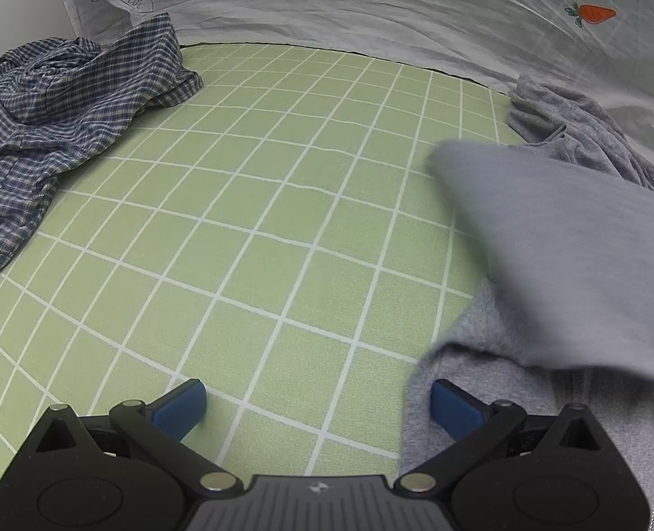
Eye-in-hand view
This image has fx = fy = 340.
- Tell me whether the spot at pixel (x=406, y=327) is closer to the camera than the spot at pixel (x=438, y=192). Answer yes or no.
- yes
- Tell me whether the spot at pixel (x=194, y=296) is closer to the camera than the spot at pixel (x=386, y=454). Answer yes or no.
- no
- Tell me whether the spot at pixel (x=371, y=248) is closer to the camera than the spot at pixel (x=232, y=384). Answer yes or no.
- no
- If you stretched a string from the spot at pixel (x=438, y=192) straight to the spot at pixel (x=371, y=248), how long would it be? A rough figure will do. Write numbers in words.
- seventy-six millimetres
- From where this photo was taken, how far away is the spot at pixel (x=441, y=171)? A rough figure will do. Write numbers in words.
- two hundred twenty-six millimetres
